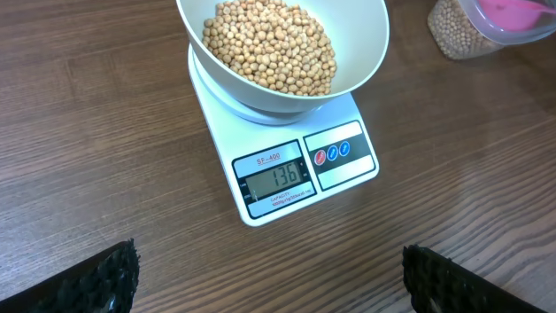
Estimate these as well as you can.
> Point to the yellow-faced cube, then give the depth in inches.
No yellow-faced cube in view, so I can't say.
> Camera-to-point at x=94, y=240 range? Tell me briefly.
Close to 9.0 in.
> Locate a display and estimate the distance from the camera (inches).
x=274, y=181, 10.3 in
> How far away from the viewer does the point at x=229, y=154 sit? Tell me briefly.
About 10.0 in from the camera.
